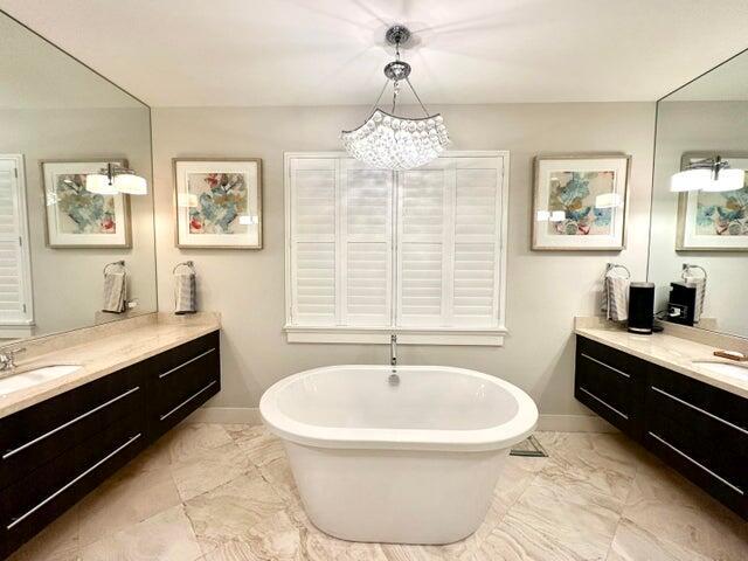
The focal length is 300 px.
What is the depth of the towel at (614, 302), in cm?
242.8
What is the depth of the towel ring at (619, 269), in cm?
243.6
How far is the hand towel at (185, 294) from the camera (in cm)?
254.7
